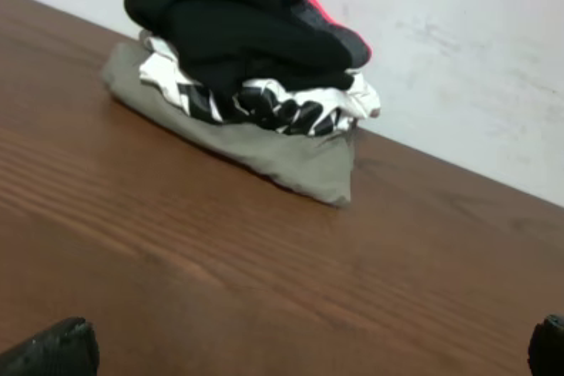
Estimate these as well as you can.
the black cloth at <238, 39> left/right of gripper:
Left
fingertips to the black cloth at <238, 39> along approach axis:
36 cm
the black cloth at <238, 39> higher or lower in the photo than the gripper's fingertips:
Higher
